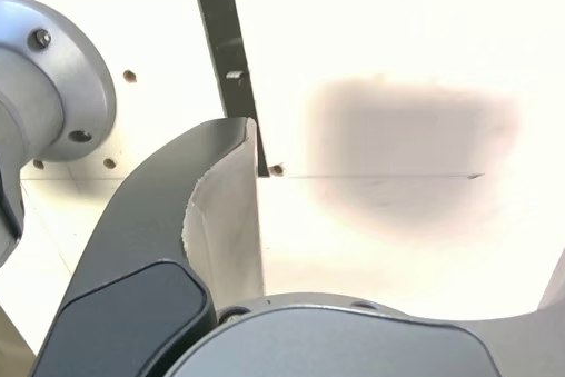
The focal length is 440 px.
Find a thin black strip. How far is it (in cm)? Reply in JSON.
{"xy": [226, 30], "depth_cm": 22.7}
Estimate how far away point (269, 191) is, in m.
0.280
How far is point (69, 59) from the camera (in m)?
0.240
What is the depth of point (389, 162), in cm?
24.9
